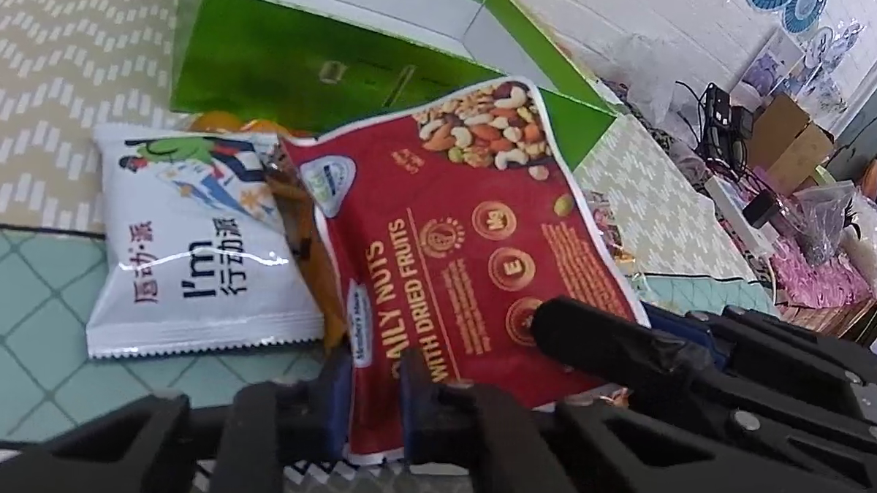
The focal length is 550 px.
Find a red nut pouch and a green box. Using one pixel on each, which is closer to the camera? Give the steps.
Red nut pouch: at (453, 223), depth ≈ 18.1 cm
Green box: at (315, 25), depth ≈ 23.7 cm
Depths: 18.1 < 23.7
Closer: red nut pouch
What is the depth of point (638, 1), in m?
1.02
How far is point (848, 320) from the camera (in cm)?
138.8
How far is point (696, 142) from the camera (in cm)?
107.1
